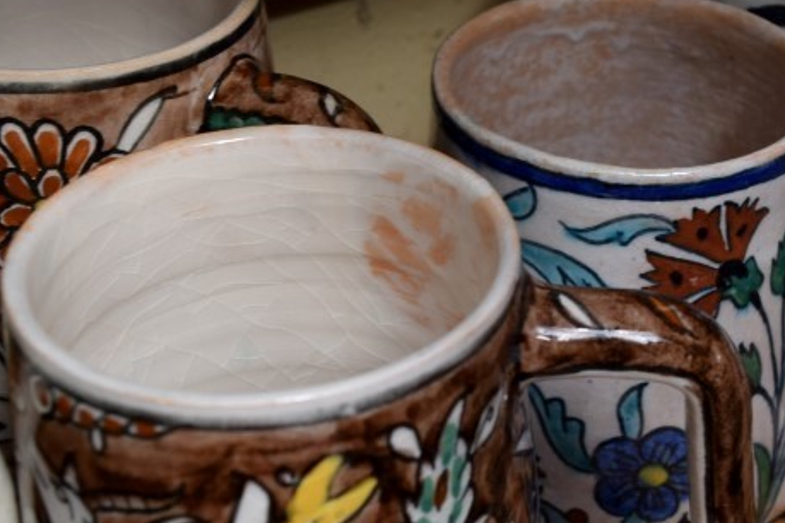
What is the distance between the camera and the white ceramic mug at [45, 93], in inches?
About 18.9 inches
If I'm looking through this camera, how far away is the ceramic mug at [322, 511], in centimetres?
About 41.9 centimetres
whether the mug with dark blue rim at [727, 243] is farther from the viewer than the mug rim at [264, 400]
Yep
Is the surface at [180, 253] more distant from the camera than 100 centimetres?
Nope
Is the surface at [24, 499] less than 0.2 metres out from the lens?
Nope
